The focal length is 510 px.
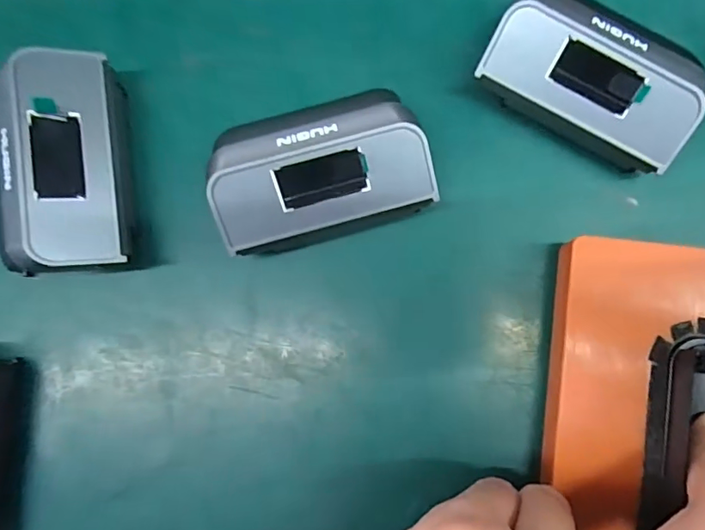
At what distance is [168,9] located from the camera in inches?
8.14

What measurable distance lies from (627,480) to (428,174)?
0.397 feet

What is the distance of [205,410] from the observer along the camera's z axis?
0.191m

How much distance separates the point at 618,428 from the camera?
0.522 feet

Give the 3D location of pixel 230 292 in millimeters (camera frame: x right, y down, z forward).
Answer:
(-45, 11, 195)

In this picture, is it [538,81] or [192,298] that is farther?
[192,298]

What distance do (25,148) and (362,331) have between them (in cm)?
12.7

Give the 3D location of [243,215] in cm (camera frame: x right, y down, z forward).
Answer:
(-3.6, -1.6, 17.6)

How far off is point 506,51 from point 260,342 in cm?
13.5

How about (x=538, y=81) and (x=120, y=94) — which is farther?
(x=120, y=94)

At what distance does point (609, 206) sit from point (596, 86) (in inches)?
1.75

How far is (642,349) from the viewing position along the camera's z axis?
16.2 centimetres

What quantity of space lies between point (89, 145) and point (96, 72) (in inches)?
1.03

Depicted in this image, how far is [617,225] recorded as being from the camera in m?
0.186

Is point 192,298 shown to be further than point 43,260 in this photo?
Yes

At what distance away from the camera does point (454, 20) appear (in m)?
0.196

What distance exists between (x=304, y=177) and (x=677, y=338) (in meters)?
0.137

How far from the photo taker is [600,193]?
0.615ft

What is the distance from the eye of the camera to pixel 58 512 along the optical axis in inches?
7.55

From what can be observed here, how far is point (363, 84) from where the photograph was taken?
196 millimetres

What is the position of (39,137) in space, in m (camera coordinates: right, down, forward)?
(-0.102, -0.042, 0.181)
